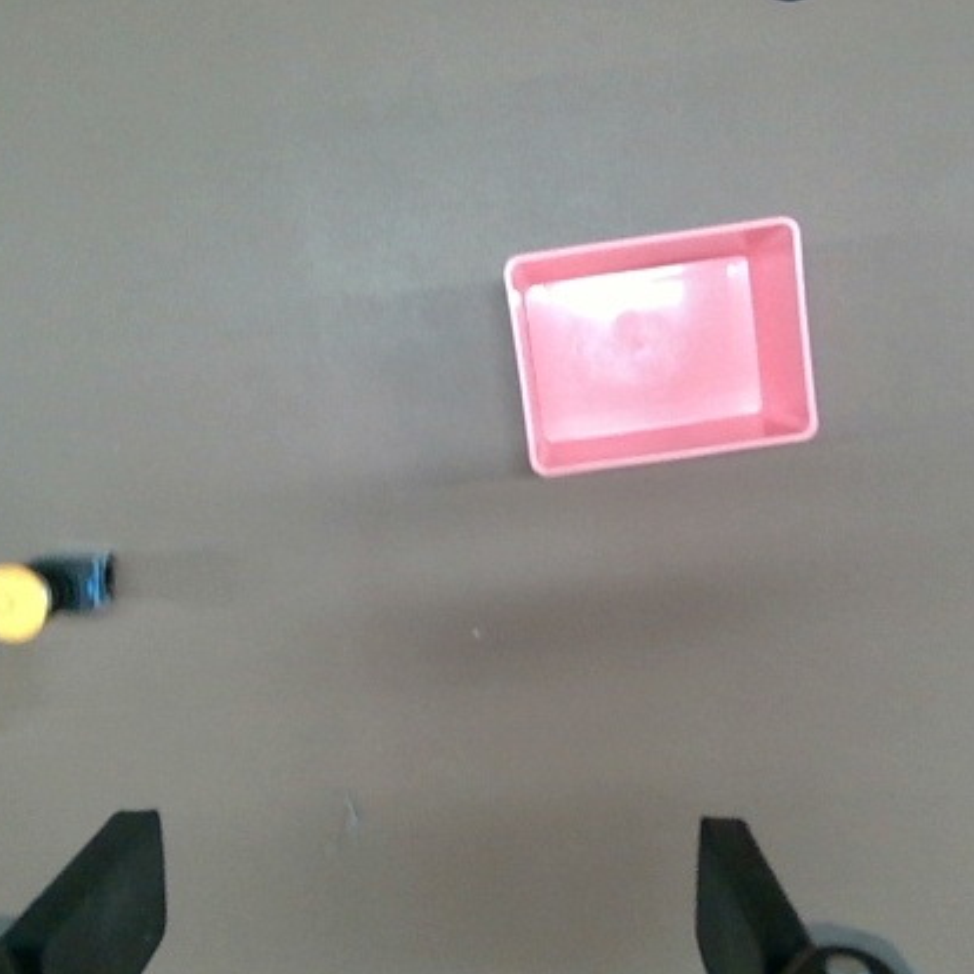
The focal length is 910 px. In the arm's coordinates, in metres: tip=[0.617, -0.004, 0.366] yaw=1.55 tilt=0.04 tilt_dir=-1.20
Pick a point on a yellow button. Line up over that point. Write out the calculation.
Yellow button: pixel (10, 598)
Going straight down, the gripper lands at: (496, 529)
Error right in the image ≈ -0.248 m
Error up in the image ≈ -0.021 m
Image right, in the arm's axes = (cos(yaw), sin(yaw)) = (cos(1.55), sin(1.55)) = (0.021, 1.000)
Image up, in the arm's axes = (-sin(yaw), cos(yaw)) = (-1.000, 0.021)
Move = error right × image right + error up × image up = -0.248 × (0.021, 1.000) + (-0.021) × (-1.000, 0.021) = (0.016, -0.248) m
Target = tip + move = (0.617, -0.004) + (0.016, -0.248) = (0.633, -0.252) m
Distance to move = √(0.016² + (-0.248)²) = 0.249 m
Lined up before the move (within 0.02 m)? 0.249 ≥ 0.02, so no
